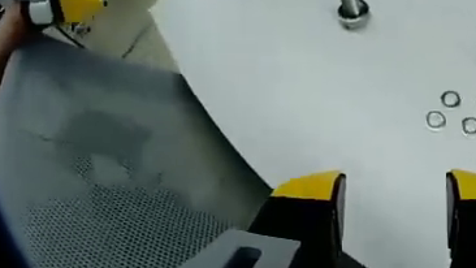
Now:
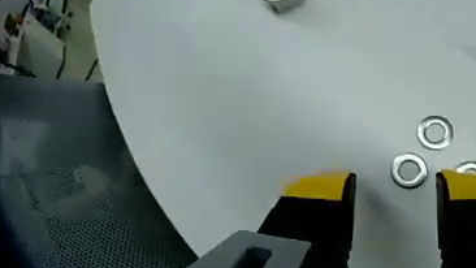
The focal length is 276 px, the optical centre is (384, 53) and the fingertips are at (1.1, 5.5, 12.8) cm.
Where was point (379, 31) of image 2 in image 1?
[415, 43]
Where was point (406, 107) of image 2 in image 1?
[429, 87]
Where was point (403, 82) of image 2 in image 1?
[428, 73]
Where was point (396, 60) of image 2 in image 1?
[424, 60]
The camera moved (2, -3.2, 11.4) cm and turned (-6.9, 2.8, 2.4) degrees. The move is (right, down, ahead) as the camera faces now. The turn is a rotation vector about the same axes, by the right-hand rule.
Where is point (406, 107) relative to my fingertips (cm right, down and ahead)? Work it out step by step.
Same point in image 1: (429, 87)
Lens distortion: small
Corrected for the turn = (429, 87) rotated by (6.9, -2.8, -2.4) degrees = (416, 52)
Shift in y = 52 - 107 = -55 px
Pixels from centre = 52 - 53 = -1 px
Depth = (focal length * move down - pixels from centre * move ahead) / shift = (276 * (-3.2) - (-1) * 11.4) / (-55) = (-883.2 - (-11.4)) / (-55) = -871.8 / (-55) = 15.9 cm
Right of the camera = (x - centre x) * depth / focal length = (406 - 384) * 15.9 / 276 = 1.3 cm
Down from the camera = (y - centre y) * depth / focal length = (107 - 53) * 15.9 / 276 = 3.1 cm
Offset = (right, down, depth) - fingertips = (1.3, 3.1, 15.9) - (1.1, 5.5, 12.8) = (0.2, -2.4, 3.1) cm
Would the fingertips close on that exact spot? no
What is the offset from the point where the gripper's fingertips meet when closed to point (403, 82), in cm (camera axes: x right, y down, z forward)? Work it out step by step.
Same point in image 1: (428, 73)
Lens distortion: small
Corrected for the turn = (428, 73) rotated by (6.9, -2.8, -2.4) degrees = (414, 38)
Shift in y = 38 - 82 = -44 px
Pixels from centre = 38 - 53 = -15 px
Depth = (focal length * move down - pixels from centre * move ahead) / shift = (276 * (-3.2) - (-15) * 11.4) / (-44) = (-883.2 - (-171)) / (-44) = -712.2 / (-44) = 16.2 cm
Right of the camera = (x - centre x) * depth / focal length = (403 - 384) * 16.2 / 276 = 1.1 cm
Down from the camera = (y - centre y) * depth / focal length = (82 - 53) * 16.2 / 276 = 1.7 cm
Offset = (right, down, depth) - fingertips = (1.1, 1.7, 16.2) - (1.1, 5.5, 12.8) = (0.0, -3.8, 3.4) cm
Would the fingertips close on that exact spot? no
